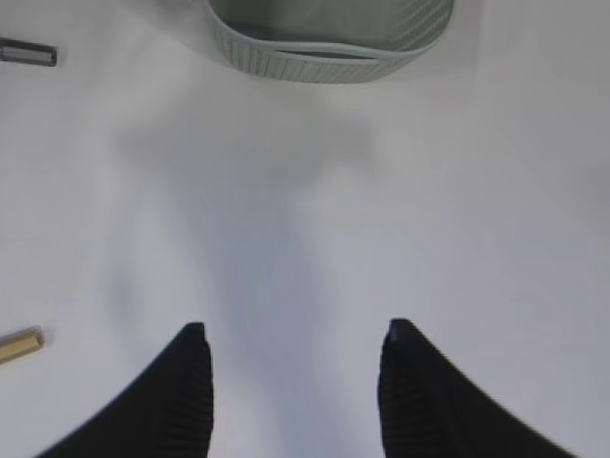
Which of the two, the green basket @ (324, 59) or the spot at (557, 208), is further from the camera? The spot at (557, 208).
Estimate the distance between the camera and the spot at (467, 386). No need to be exact. 4 inches.
dist the green basket @ (324, 59) to the spot at (314, 129)? No need to be exact. 3 inches.
In terms of depth, which comes first from the camera: the spot at (135, 433) or the spot at (314, 129)? The spot at (135, 433).
What's the length of the vector from the spot at (467, 386) to the spot at (557, 208)? No need to be exact. 15 inches.
Please compute the straight-line distance between the spot at (111, 221) and the spot at (513, 112). No need to be exact. 12 inches.
